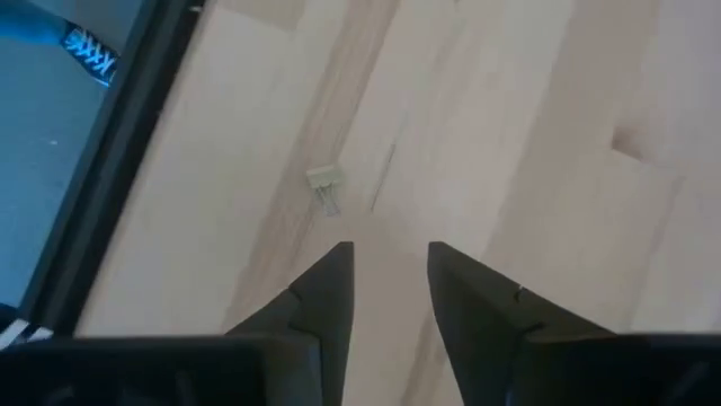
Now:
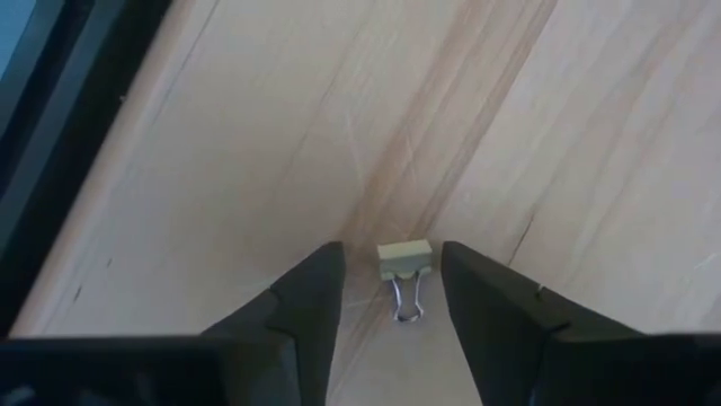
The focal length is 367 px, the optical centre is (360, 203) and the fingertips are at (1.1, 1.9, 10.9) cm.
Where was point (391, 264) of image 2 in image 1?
[316, 179]
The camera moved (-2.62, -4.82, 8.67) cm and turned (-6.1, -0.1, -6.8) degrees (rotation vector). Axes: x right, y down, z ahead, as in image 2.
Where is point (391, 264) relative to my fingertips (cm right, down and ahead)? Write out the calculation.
In image 1: (316, 179)
Lens distortion: small
With the camera's turn undone = (316, 179) rotated by (6.1, 0.1, 6.8) degrees = (322, 134)
Disparity in y = 134 - 264 = -130 px
Pixels from centre = 134 - 203 = -69 px
Depth = (focal length * move down - pixels from centre * move ahead) / disparity = (367 * (-4.82) - (-69) * 8.67) / (-130) = (-1768.94 - (-598.23)) / (-130) = -1170.71 / (-130) = 9.0 cm
Right of the camera = (x - centre x) * depth / focal length = (391 - 360) * 9.0 / 367 = 0.8 cm
Down from the camera = (y - centre y) * depth / focal length = (264 - 203) * 9.0 / 367 = 1.5 cm
From the fingertips = (right, down, depth) - fingertips = (0.8, 1.5, 9.0) - (1.1, 1.9, 10.9) = (-0.3, -0.4, -1.9) cm
Between the fingers? maybe
